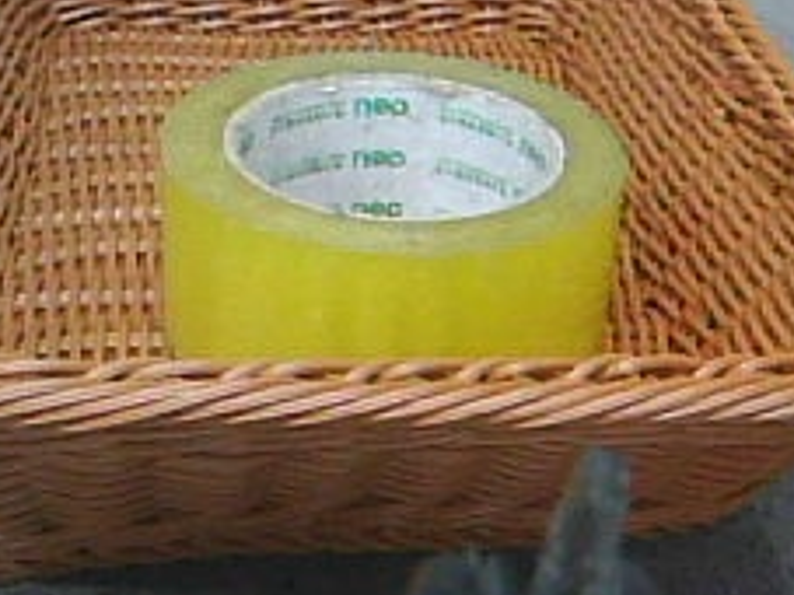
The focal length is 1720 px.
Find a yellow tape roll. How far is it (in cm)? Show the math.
Pixel: (410, 257)
Opposite edges: (166, 206), (620, 206)
Apparent span = 620 - 166 = 454 px
True span ~ 10.3 cm
Distance from the camera = focal length * true span / apparent span = 1720 * 10.3 / 454 = 39.0 cm
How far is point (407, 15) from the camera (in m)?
0.617
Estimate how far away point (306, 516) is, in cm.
35.8
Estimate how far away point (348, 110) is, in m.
0.450
